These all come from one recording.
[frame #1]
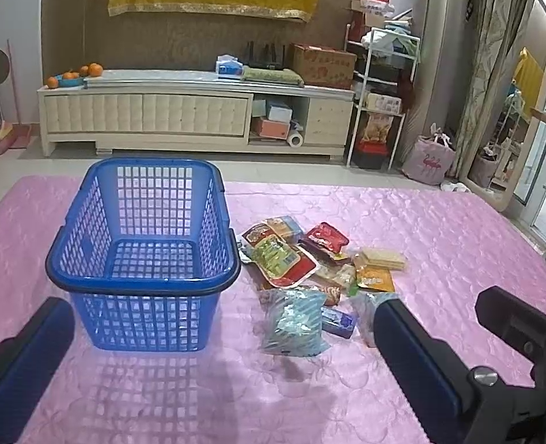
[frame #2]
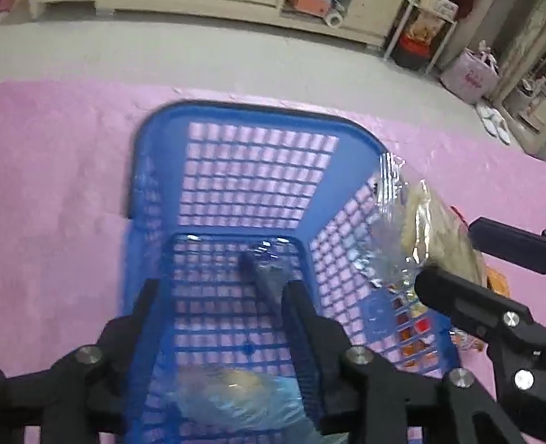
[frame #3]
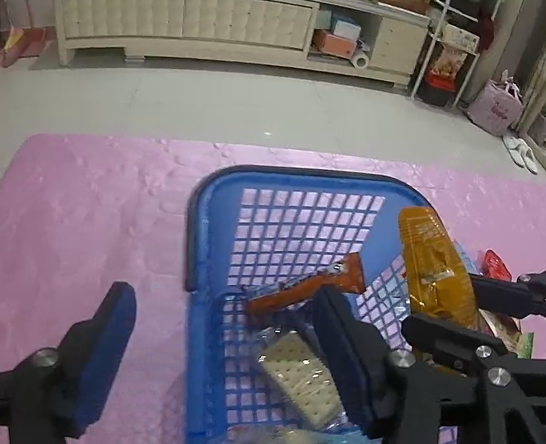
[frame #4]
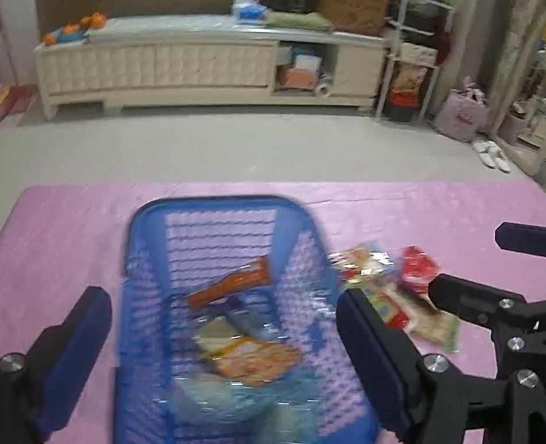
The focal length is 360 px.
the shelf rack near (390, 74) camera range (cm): 161.7
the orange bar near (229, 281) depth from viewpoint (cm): 36.5
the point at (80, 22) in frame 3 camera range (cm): 112.2
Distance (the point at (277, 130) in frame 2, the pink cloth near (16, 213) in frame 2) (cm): 23.9
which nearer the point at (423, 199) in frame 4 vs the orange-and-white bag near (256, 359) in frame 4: orange-and-white bag near (256, 359) in frame 4
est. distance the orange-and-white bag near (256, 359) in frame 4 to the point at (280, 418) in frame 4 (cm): 5.6
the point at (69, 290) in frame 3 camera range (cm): 26.6
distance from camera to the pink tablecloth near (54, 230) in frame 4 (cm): 42.0
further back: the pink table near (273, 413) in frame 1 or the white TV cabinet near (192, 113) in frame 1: white TV cabinet
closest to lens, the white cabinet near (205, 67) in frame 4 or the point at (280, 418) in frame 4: point at (280, 418) in frame 4
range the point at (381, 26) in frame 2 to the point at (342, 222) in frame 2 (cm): 158.6
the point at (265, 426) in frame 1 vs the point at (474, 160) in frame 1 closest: point at (265, 426) in frame 1
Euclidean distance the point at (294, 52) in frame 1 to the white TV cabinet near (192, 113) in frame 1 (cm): 68.4
